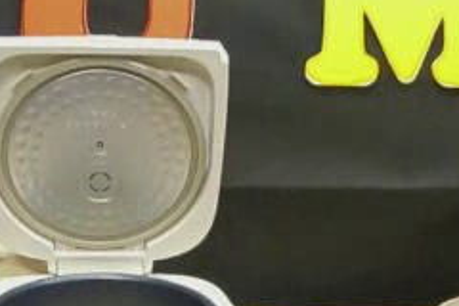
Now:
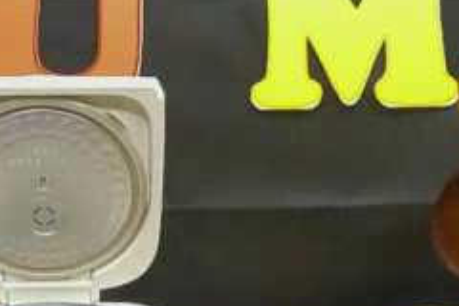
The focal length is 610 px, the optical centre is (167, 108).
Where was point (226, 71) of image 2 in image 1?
[281, 44]
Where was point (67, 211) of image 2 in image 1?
[124, 177]
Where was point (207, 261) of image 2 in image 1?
[259, 239]
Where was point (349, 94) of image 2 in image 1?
[406, 72]
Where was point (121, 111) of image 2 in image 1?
[183, 74]
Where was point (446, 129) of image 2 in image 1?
out of view
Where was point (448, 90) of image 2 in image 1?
out of view
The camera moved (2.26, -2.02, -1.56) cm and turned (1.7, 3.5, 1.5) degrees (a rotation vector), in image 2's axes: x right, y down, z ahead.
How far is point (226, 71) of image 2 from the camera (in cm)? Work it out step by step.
In image 1: (281, 44)
Lens distortion: too large to triangulate
Estimated depth ~ 90.4 cm
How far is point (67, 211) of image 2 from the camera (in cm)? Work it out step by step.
In image 1: (124, 177)
Lens distortion: too large to triangulate
Estimated depth ~ 56.7 cm
